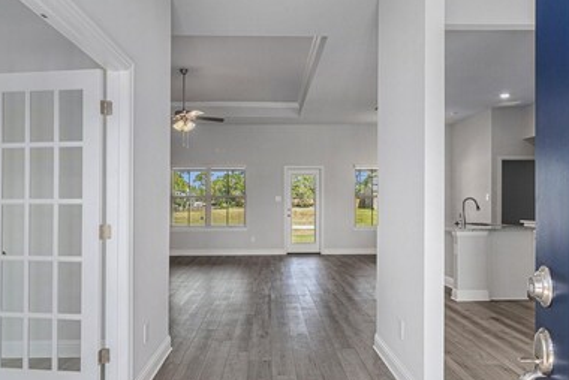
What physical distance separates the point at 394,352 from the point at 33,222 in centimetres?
248

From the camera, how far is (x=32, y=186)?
258 cm

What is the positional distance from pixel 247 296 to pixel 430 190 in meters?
3.64

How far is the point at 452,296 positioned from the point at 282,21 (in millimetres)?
3805

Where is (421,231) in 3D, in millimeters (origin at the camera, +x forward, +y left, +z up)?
(2681, -799, -245)

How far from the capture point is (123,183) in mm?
2575

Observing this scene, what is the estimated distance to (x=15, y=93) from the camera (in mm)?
2600

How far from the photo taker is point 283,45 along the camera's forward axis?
5.40m

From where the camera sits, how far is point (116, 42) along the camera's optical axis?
243cm

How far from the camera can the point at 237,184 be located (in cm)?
1033

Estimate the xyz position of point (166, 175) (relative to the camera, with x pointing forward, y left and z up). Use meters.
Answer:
(3.55, 0.93, 0.11)

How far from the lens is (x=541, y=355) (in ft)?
2.64

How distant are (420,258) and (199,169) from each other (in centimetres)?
808

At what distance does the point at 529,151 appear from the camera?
326 inches

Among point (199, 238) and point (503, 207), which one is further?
point (199, 238)

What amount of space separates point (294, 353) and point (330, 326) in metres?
0.90

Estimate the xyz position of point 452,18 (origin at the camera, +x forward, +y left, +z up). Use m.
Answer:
(3.76, -1.35, 1.38)

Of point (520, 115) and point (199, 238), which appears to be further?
point (199, 238)

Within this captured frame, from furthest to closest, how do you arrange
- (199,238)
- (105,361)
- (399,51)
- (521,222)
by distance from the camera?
1. (199,238)
2. (521,222)
3. (399,51)
4. (105,361)

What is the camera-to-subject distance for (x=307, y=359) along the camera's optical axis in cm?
343

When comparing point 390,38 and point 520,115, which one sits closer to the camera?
point 390,38

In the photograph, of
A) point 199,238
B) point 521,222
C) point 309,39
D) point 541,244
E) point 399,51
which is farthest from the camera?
point 199,238

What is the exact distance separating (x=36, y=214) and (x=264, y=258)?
7330 mm
